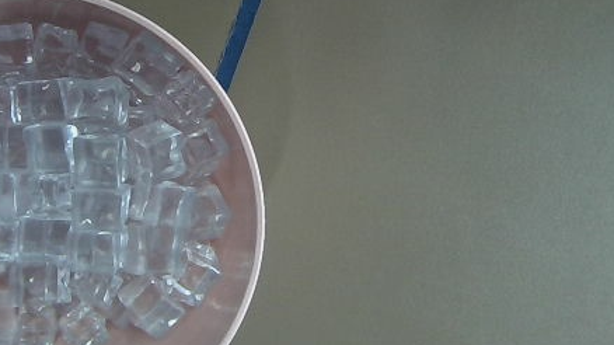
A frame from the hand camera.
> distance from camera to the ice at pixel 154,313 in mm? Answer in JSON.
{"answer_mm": 327}
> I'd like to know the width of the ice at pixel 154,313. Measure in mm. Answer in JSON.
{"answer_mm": 31}
